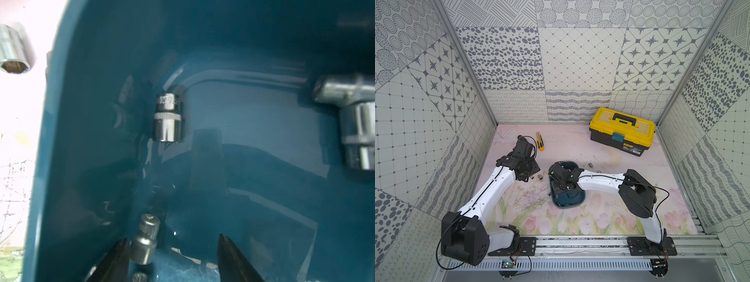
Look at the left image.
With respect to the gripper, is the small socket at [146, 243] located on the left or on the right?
Confirmed: left.
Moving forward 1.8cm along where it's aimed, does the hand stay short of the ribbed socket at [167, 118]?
Yep.
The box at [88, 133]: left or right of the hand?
From what I can see, left.
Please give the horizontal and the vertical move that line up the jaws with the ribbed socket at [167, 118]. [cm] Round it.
Move 0cm left and 6cm up.
